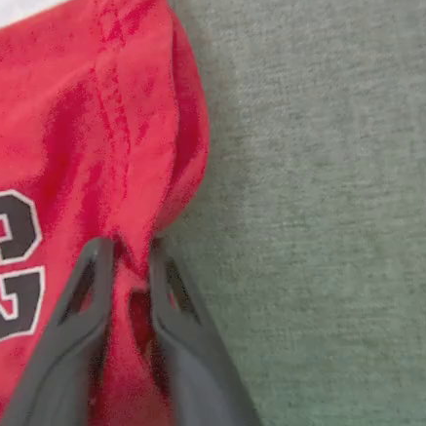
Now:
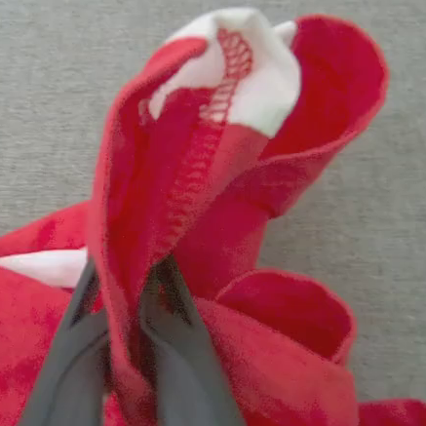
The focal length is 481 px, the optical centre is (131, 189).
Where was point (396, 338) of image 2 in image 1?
out of view
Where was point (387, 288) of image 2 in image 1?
out of view
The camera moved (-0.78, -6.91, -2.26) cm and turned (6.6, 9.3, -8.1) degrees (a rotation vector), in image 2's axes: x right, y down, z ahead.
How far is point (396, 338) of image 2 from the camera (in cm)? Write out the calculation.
Same point in image 1: out of view, so can't triangulate
Depth: about 14.3 cm
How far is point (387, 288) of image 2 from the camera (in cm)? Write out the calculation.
Same point in image 1: out of view, so can't triangulate
Depth: about 14.8 cm
